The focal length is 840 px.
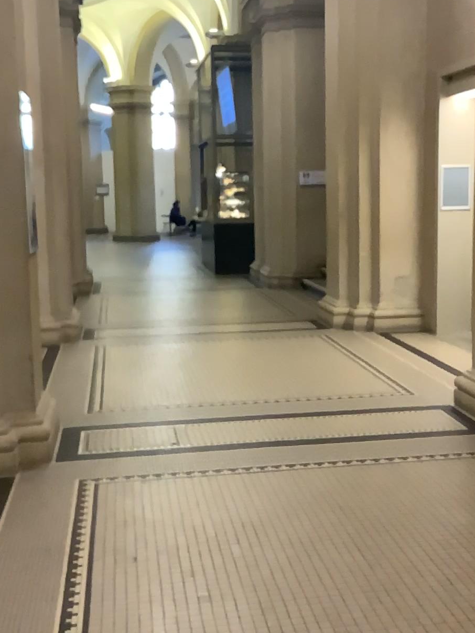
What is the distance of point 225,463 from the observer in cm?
469

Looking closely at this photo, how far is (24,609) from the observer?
10.3 ft

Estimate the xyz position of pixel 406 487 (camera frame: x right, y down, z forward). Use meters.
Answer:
(0.85, 0.87, 4.29)

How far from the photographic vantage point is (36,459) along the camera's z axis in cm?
477

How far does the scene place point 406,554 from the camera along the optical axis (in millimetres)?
3534

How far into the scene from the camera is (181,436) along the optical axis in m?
5.03

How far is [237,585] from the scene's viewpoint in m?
3.29

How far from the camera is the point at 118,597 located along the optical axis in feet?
10.5

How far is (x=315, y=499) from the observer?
4.16m

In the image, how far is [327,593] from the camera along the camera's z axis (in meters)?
3.22
